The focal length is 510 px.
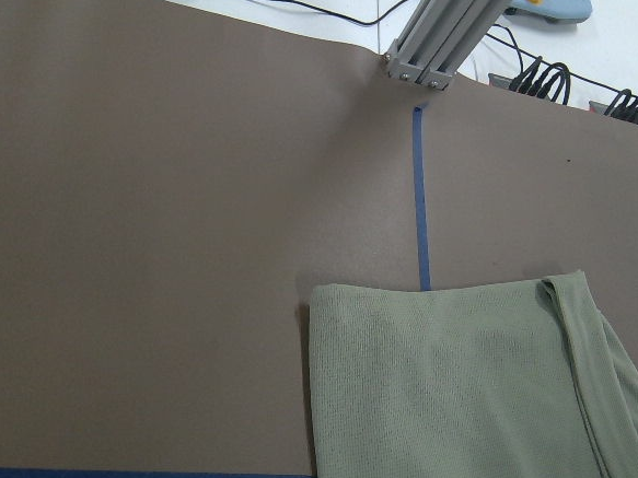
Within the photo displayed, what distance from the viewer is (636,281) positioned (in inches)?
20.40

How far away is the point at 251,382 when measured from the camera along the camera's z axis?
0.366m

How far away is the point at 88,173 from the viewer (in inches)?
15.31

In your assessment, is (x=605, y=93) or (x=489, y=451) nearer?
(x=489, y=451)

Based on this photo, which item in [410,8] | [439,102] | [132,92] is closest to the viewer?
[132,92]

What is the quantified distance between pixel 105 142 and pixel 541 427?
420 millimetres

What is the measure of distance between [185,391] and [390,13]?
1.946 ft

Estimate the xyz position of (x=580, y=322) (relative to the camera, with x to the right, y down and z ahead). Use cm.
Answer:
(24.1, 7.7, 46.4)

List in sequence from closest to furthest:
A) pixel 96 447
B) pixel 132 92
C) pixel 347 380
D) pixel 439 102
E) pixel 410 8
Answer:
1. pixel 96 447
2. pixel 347 380
3. pixel 132 92
4. pixel 439 102
5. pixel 410 8

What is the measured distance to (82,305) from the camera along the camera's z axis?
35.2 centimetres

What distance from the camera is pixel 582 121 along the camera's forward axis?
58.7cm

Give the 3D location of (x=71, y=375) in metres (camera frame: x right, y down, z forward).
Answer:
(-0.161, 0.089, 0.334)

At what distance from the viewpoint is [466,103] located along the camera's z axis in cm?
54.0

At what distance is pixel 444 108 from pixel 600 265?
22.5 centimetres

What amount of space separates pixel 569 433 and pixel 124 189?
0.412 metres

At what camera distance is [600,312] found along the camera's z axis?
0.486m

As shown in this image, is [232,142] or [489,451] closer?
[489,451]

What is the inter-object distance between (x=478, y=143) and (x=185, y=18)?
311 mm

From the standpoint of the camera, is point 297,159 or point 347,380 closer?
point 347,380

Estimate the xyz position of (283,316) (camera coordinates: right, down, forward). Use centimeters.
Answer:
(-2.7, 6.0, 39.2)

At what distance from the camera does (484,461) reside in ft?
1.277

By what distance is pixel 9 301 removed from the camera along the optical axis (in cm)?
34.0

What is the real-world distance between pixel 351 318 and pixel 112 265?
0.600 ft
